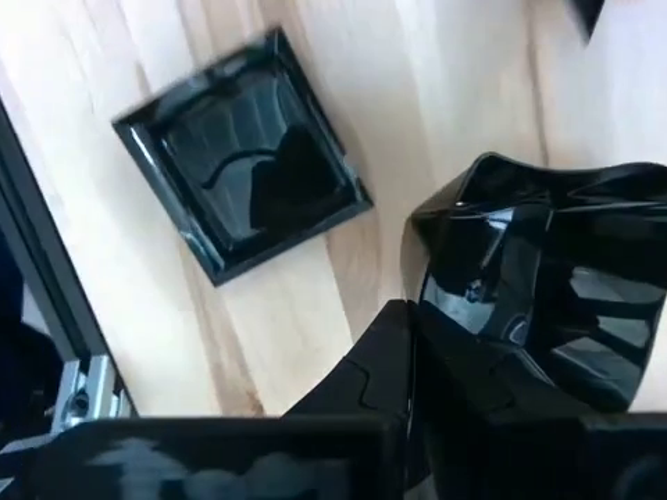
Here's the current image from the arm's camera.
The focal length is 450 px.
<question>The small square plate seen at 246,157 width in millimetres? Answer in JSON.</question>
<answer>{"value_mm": 61}</answer>
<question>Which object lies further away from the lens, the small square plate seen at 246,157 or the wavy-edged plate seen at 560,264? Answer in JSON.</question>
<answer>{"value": "small square plate"}</answer>
